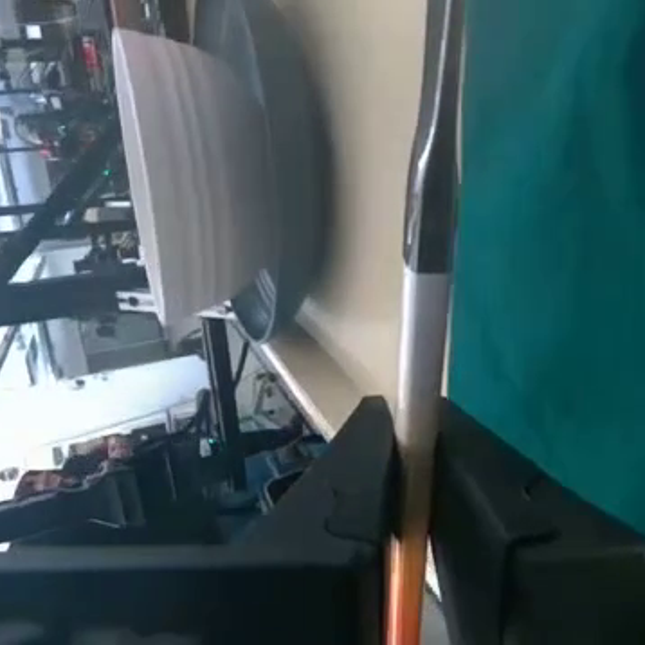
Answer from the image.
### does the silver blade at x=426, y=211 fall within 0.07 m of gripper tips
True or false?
True.

